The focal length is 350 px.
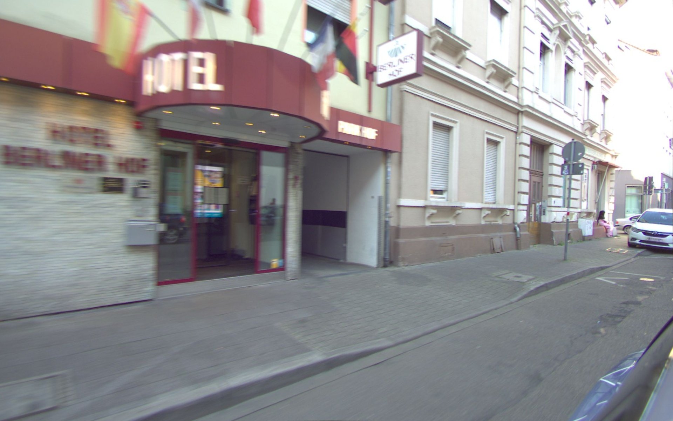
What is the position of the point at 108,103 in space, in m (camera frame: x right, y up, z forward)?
(-2.83, 1.25, 4.40)

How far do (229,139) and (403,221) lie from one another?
14.7 ft

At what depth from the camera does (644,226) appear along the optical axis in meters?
13.8

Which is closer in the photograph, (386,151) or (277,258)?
(277,258)

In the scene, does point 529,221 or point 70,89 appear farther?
point 529,221

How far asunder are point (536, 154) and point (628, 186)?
25088 millimetres

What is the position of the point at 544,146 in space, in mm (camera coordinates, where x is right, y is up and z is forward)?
(8526, 2302, 13975)

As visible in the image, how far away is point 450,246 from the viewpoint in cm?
906

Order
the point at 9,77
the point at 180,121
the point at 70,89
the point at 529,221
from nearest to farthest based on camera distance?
the point at 9,77 → the point at 70,89 → the point at 180,121 → the point at 529,221

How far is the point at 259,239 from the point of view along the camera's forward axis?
5861 mm

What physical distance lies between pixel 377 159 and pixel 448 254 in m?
3.19

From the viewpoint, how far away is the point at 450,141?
375 inches

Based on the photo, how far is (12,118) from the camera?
3816 mm

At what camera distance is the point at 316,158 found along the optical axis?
963cm

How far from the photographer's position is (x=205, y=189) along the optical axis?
6423 millimetres

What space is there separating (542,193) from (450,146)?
6.90 meters

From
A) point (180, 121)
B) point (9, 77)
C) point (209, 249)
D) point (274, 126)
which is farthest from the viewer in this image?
point (209, 249)

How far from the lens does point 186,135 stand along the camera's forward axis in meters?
5.06

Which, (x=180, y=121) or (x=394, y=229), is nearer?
(x=180, y=121)

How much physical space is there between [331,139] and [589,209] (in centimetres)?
1598

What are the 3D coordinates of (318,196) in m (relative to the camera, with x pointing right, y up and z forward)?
(-0.37, 0.26, 9.54)

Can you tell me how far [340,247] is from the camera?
878 centimetres

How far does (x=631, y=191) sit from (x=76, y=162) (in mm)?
39676
